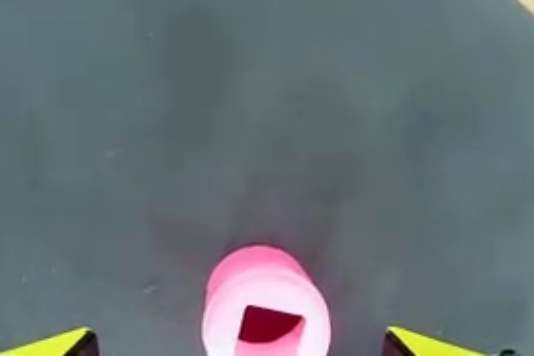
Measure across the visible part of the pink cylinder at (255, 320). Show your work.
Real size ≈ 3.3 cm
Opposite edges: (204, 320), (329, 320)
Size in pixels = 329 - 204 = 125 px
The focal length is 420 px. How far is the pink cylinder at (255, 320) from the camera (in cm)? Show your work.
Distance from the camera = focal length · real size / size in pixels = 420 · 3.3 / 125 = 11.1 cm
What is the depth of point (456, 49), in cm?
16.2
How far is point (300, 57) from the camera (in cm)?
15.9
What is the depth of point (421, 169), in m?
0.159
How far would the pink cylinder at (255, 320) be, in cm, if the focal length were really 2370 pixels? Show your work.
Distance from the camera = focal length · real size / size in pixels = 2370 · 3.3 / 125 = 62.6 cm
